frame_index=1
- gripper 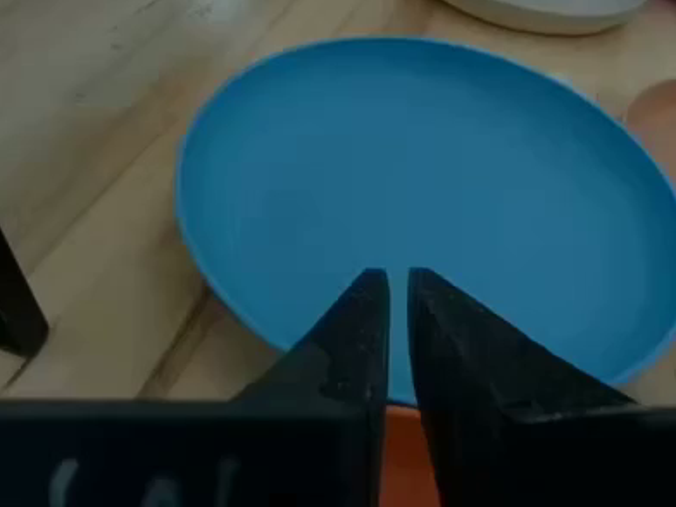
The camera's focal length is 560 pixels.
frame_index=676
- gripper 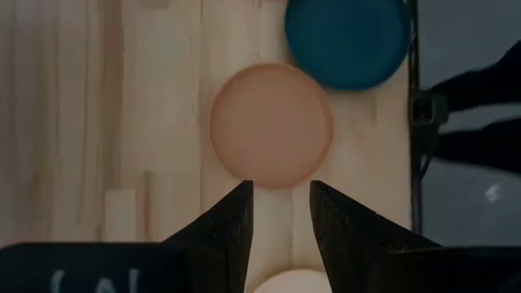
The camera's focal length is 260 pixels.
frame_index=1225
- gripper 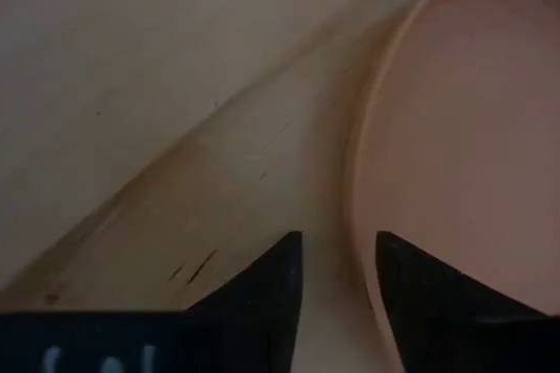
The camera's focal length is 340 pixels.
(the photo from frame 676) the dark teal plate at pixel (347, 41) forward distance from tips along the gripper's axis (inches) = 14.0
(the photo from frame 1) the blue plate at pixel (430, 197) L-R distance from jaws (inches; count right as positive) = 0.9
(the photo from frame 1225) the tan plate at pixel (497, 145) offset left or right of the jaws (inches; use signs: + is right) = 2.9
